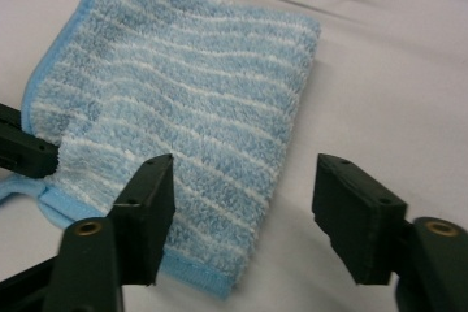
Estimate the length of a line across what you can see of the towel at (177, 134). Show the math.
True span: about 14.2 cm
Opposite edges: (23, 95), (282, 162)
Apparent span = sqrt((282 - 23)^2 + (162 - 95)^2) = 268 px
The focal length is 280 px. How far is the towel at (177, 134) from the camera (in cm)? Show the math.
Depth = focal length * true span / apparent span = 280 * 14.2 / 268 = 14.8 cm
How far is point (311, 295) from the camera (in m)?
0.111
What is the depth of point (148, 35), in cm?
18.1
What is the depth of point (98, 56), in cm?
17.0
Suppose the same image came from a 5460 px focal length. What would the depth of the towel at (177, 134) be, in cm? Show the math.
Depth = focal length * true span / apparent span = 5460 * 14.2 / 268 = 289.3 cm
